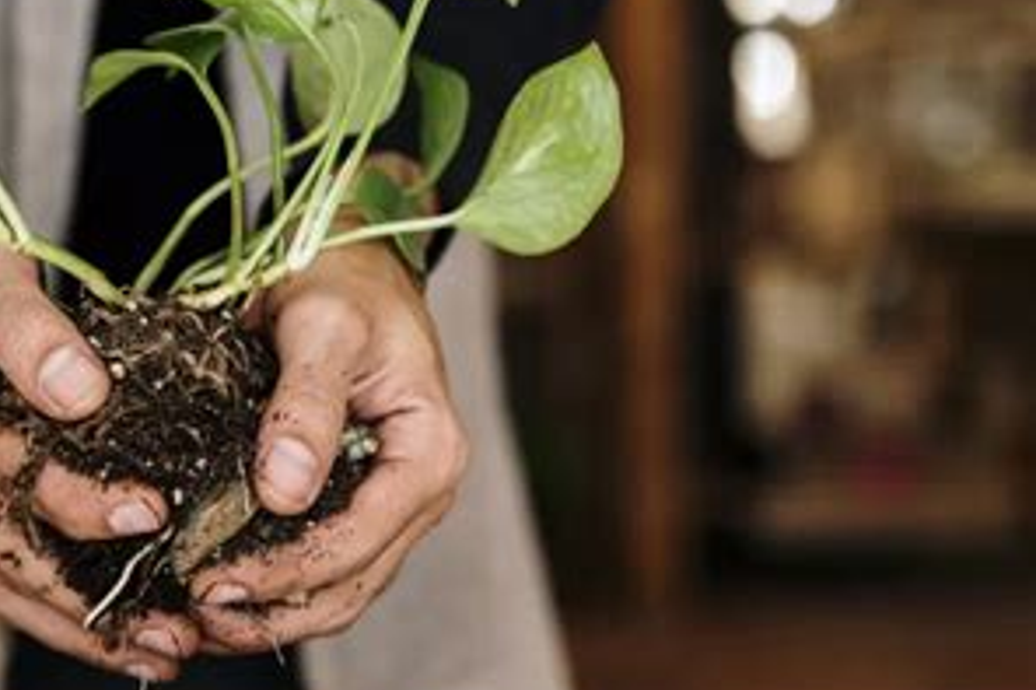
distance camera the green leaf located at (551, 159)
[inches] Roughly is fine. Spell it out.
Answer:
forty inches
